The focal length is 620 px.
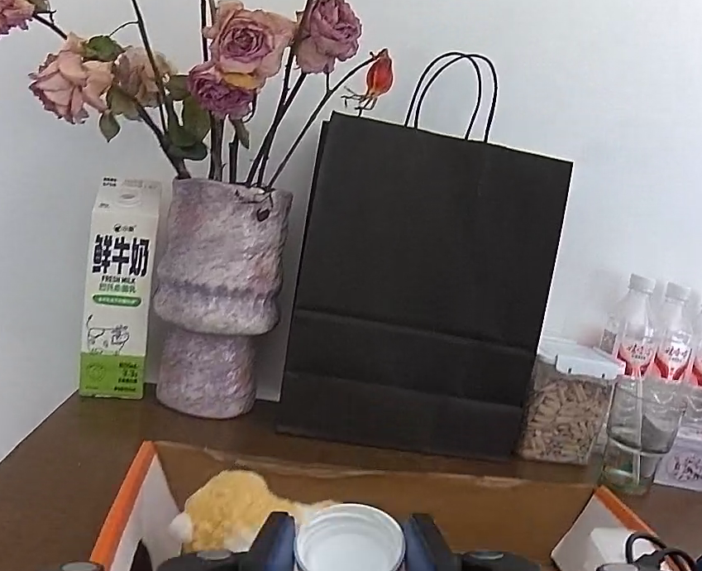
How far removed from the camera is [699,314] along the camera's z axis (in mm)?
715

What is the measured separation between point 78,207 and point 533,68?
56.1cm

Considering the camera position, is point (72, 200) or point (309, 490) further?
point (72, 200)

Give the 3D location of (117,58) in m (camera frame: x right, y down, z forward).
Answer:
(-0.234, -0.238, 0.571)

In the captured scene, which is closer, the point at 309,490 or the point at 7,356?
the point at 309,490

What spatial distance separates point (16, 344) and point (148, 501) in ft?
1.604

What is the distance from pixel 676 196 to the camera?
2.344ft

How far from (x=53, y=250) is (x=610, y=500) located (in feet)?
2.139

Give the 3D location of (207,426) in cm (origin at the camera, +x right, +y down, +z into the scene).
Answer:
(-14.4, 13.9, 59.7)

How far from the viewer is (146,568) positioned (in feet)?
0.948

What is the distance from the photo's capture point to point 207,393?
61.4 centimetres

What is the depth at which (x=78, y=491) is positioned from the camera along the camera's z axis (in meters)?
0.421

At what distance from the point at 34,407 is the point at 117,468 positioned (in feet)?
1.060

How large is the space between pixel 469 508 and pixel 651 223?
496 mm

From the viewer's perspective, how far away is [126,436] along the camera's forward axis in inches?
21.07

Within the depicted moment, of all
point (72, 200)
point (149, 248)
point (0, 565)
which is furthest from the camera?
point (72, 200)

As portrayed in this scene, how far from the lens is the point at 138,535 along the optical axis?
0.292 m

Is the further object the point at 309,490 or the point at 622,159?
the point at 622,159

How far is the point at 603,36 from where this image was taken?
68.5 centimetres

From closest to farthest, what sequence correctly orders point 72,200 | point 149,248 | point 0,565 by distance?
point 0,565 → point 149,248 → point 72,200

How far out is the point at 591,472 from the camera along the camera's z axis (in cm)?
63.4

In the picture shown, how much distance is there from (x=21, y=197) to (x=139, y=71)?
242 millimetres

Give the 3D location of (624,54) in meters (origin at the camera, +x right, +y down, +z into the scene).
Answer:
(0.340, -0.302, 0.689)
